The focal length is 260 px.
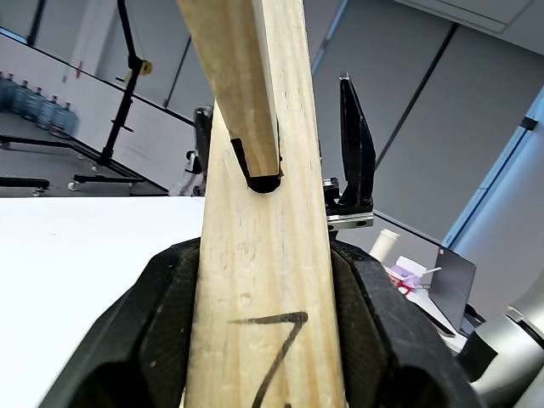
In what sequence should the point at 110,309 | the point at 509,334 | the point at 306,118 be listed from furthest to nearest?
the point at 509,334, the point at 306,118, the point at 110,309

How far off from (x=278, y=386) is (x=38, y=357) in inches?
11.58

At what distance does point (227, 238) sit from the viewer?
0.078m

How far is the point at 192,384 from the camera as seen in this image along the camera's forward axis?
6.6 centimetres

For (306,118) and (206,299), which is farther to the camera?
(306,118)

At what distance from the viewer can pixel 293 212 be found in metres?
0.080

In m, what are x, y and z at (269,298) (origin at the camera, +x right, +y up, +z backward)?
(-0.001, -0.021, -0.071)

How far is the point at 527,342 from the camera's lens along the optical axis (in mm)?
247

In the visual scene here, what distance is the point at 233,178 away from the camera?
0.278 ft

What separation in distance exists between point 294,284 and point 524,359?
31.3 cm

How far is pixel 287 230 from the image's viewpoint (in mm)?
78

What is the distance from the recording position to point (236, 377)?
0.065 m

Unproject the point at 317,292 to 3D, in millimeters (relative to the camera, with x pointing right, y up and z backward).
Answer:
(13, -20, -72)

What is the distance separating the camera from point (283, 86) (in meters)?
0.099

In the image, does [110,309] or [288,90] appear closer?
[110,309]

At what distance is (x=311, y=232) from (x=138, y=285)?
48 mm

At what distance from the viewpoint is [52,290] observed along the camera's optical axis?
315 mm

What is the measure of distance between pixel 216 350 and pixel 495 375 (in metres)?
0.317

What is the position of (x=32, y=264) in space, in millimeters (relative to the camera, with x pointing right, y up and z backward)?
(-313, -55, -337)

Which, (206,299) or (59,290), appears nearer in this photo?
(206,299)

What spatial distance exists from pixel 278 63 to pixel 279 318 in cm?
9.5

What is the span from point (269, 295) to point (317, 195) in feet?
0.113

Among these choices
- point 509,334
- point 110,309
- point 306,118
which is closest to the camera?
point 110,309
